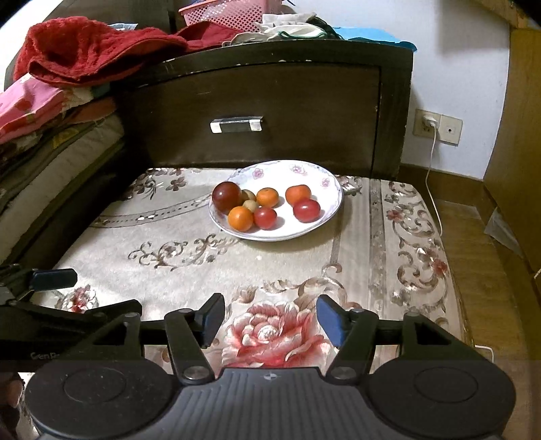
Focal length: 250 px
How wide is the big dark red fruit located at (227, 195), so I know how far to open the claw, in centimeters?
About 4.0 centimeters
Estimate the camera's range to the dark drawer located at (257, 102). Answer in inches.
About 13.8 inches
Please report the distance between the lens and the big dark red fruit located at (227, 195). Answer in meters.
About 0.315 meters
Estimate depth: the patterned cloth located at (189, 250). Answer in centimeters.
About 31.7 centimeters
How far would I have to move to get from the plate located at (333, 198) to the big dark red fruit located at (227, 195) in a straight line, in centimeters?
About 13.6 centimeters
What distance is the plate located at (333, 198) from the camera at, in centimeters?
About 31.6 centimeters
